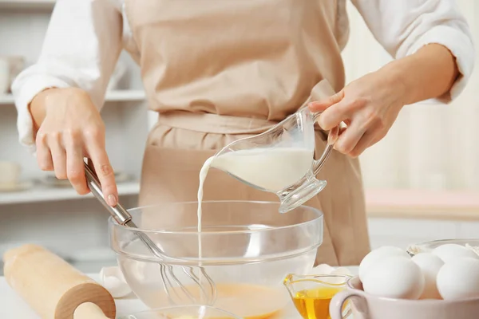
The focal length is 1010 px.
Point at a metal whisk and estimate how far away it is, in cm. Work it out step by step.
Location: (166, 269)
Edge pixels: (85, 163), (207, 305)
Size in pixels = √((207 − 85)² + (305 − 163)²) = 187 px
Real size ≈ 21.1 cm
Distance from the camera = focal length × real size / size in pixels = 1010 × 21.1 / 187 = 114.0 cm
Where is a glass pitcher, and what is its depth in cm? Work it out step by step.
Location: (278, 160)
Edge pixels: (211, 165), (327, 157)
Size in pixels = √((327 − 211)² + (165 − 157)²) = 116 px
Real size ≈ 14.3 cm
Distance from the camera = focal length × real size / size in pixels = 1010 × 14.3 / 116 = 124.5 cm
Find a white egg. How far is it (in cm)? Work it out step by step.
Location: (394, 278)
Edge pixels: (364, 279), (423, 279)
Size in pixels = 423 − 364 = 59 px
Real size ≈ 5.5 cm
Distance from the camera = focal length × real size / size in pixels = 1010 × 5.5 / 59 = 94.2 cm
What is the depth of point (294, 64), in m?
1.530
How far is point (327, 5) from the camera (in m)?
1.566
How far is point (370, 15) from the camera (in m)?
1.619
